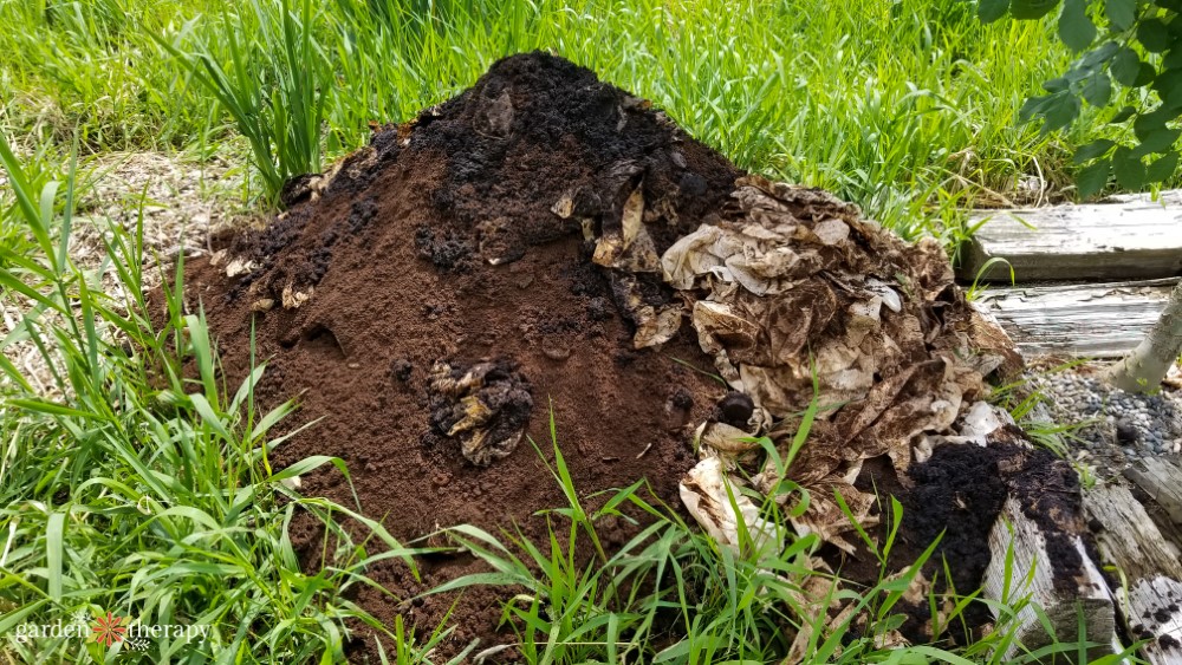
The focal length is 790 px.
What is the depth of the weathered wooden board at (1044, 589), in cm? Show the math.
Edges: (1013, 499), (1013, 659)
Actual size ~ 33.8 cm
Size in pixels = 659 - 499 = 160 px
Distance = focal length * actual size / size in pixels = 790 * 33.8 / 160 = 166.9 cm
